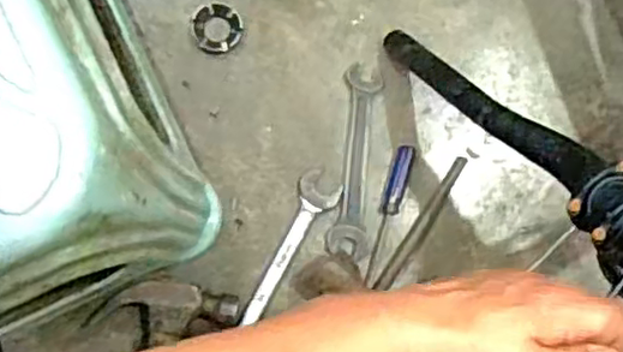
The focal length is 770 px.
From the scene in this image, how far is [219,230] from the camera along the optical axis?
0.626 m

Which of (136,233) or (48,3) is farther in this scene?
(136,233)

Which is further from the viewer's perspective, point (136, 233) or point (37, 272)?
point (136, 233)

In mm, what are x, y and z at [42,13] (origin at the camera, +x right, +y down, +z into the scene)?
(-142, -86, 417)

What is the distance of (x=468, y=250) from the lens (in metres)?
0.639

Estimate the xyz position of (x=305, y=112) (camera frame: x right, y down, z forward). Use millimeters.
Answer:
(-5, -53, 640)

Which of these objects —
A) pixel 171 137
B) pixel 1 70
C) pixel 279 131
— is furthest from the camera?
pixel 279 131

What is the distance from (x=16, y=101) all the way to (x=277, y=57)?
27.3 centimetres

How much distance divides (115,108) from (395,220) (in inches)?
10.57

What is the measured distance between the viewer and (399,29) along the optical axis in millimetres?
646

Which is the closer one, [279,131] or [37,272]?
[37,272]

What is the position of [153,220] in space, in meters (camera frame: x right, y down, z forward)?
(-0.098, 0.027, 0.483)

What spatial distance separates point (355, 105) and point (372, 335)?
31.9 cm

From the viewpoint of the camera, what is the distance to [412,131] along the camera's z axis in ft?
2.087

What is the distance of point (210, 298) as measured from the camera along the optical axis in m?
0.604

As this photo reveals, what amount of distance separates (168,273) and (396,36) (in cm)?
26.7

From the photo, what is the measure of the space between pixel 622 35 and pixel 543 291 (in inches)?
14.82

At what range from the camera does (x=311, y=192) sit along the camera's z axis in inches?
24.65

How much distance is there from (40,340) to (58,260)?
201mm

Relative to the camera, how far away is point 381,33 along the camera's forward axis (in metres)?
0.648

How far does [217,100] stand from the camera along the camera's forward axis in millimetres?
639

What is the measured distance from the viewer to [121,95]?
45.8 cm

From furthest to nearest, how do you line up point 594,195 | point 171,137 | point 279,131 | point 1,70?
point 279,131, point 171,137, point 594,195, point 1,70
